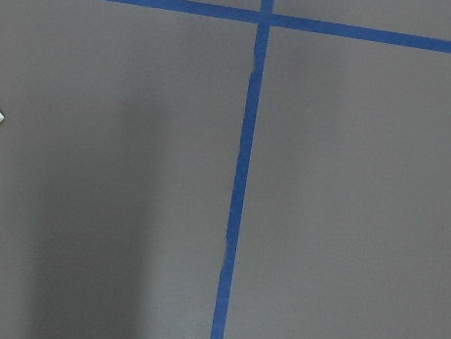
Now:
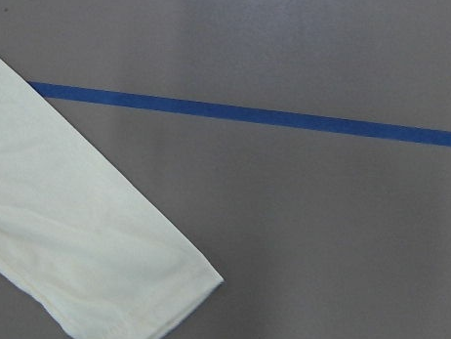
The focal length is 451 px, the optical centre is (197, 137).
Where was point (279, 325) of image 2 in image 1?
[47, 154]
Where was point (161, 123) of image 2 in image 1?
out of view
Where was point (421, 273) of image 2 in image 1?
[164, 114]
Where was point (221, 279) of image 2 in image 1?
[1, 116]
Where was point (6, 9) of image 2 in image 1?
out of view
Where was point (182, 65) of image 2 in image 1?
out of view
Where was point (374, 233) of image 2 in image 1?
[129, 82]
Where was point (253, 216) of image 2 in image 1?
[31, 66]
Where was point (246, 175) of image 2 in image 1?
[28, 32]
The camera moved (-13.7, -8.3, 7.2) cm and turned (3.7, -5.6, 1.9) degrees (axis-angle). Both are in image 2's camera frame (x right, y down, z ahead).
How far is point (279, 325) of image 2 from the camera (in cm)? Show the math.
Match in image 1: (47, 154)
Lens distortion: small
With the camera's turn undone = (47, 154) rotated by (-3.7, 5.6, -1.9) degrees = (95, 187)
Disparity in x = 95 - 279 = -184 px
Pixels from centre = 95 - 197 = -102 px
Depth = (focal length · move right - pixels from centre · move ahead) / disparity = (451 · (-13.7) - (-102) · 7.2) / (-184) = (-6178.7 - (-734.4)) / (-184) = -5444.3 / (-184) = 29.6 cm
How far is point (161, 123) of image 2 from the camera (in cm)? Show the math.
Match in image 1: out of view, so can't triangulate
Depth by eye ≈ 31.9 cm
